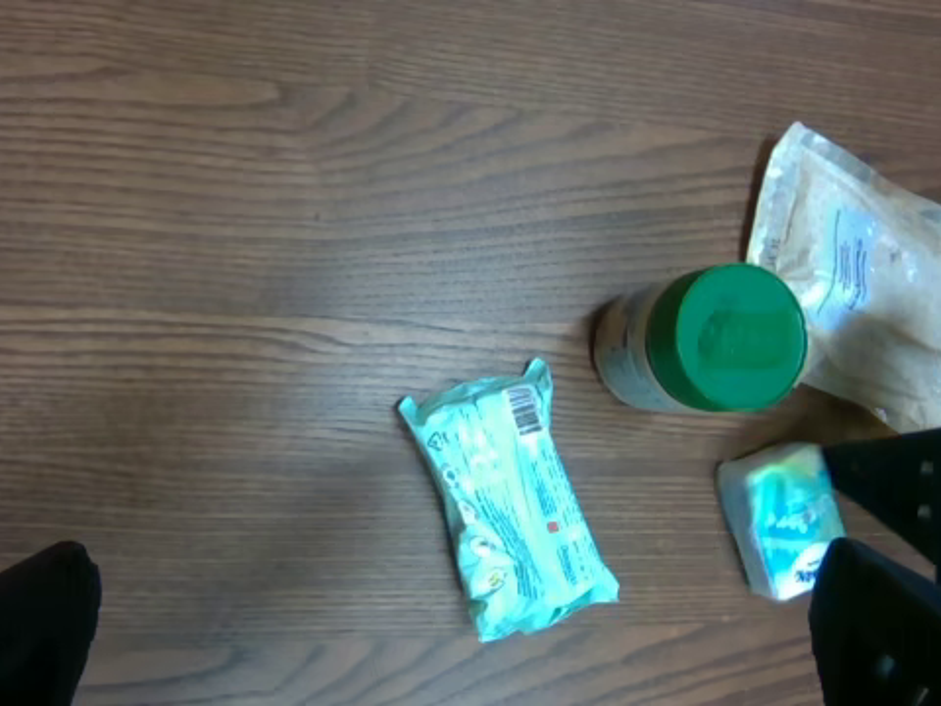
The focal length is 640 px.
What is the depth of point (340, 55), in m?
0.339
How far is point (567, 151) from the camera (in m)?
0.359
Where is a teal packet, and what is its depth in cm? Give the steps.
Pixel: (534, 571)
Opposite edges: (471, 383), (549, 624)
Size in pixels = √((549 − 471)² + (624 − 383)²) = 253 px
Actual size ≈ 12.4 cm
Distance from the camera = focal length × actual size ÷ size in pixels = 640 × 12.4 ÷ 253 = 31.4 cm
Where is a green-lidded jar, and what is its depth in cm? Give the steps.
Pixel: (698, 344)
Opposite edges: (594, 338), (806, 338)
Size in pixels = 806 − 594 = 212 px
Actual size ≈ 9.7 cm
Distance from the camera = focal length × actual size ÷ size in pixels = 640 × 9.7 ÷ 212 = 29.3 cm
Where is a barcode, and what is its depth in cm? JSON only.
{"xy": [520, 395], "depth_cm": 32.1}
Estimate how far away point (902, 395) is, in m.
0.368
